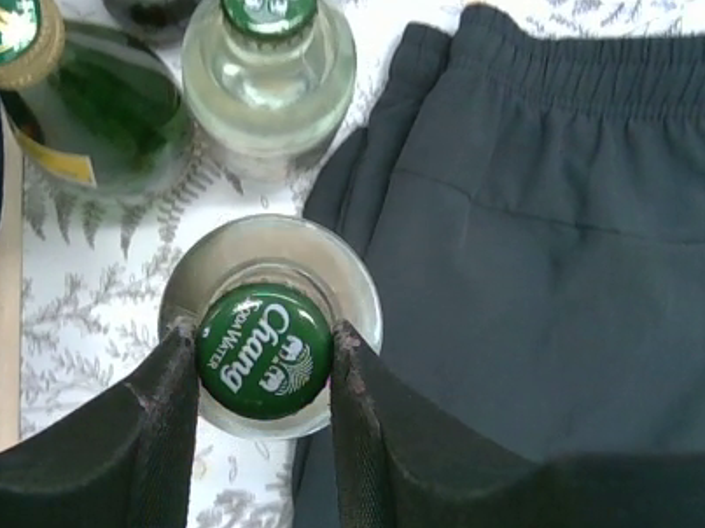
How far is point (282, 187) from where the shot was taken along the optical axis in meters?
0.35

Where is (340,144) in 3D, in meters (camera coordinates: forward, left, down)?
(0.351, 0.007, -0.061)

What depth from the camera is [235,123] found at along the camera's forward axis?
233 mm

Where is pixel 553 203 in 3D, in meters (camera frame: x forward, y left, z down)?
(0.333, -0.093, -0.028)

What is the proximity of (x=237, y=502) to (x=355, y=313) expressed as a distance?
0.10 metres

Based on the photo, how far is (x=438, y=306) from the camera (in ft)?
1.05

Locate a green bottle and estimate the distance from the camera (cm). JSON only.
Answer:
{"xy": [88, 104], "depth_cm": 20.4}

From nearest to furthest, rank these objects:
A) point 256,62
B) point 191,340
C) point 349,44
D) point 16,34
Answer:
point 191,340, point 16,34, point 256,62, point 349,44

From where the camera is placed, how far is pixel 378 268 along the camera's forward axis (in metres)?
0.32

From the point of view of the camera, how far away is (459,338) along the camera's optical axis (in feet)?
1.07

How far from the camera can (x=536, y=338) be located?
0.33 m

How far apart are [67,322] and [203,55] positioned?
0.18 metres

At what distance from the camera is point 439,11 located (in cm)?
36.1

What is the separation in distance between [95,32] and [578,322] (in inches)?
9.72

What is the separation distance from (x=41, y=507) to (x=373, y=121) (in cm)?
31.6

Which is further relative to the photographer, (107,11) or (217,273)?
(107,11)

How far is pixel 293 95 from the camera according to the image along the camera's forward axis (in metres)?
0.22

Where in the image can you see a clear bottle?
[265, 347]

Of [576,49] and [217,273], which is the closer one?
[217,273]
